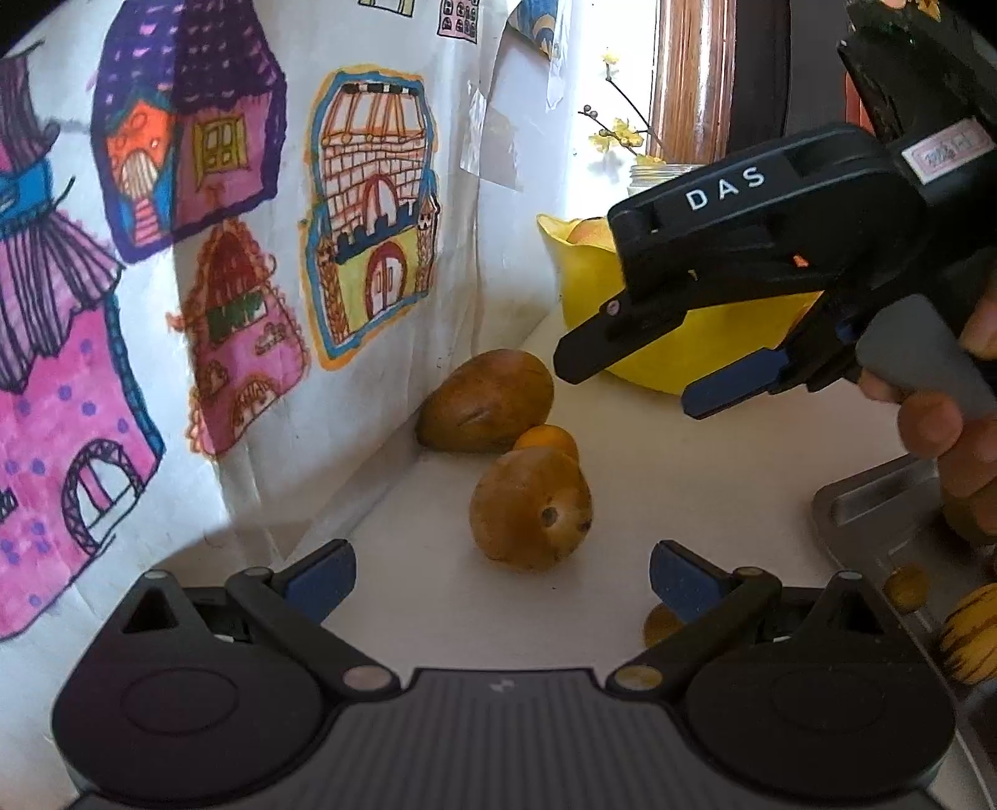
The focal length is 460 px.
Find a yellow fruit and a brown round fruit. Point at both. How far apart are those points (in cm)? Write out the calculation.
Yellow fruit: at (541, 431), depth ≈ 21.6 cm
Brown round fruit: at (531, 501), depth ≈ 16.6 cm
Offset across the image ≈ 2.7 cm
Depth offset = 21.6 - 16.6 = 5.0 cm
Total distance = sqrt(offset across the image^2 + depth offset^2) = sqrt(2.7^2 + 5.0^2) = 5.7 cm
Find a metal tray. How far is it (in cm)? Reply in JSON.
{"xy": [877, 521], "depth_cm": 21.0}
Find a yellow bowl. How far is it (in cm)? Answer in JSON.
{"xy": [715, 336], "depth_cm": 24.7}
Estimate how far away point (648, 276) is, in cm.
11.0
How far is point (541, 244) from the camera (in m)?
0.34
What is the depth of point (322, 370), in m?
0.14
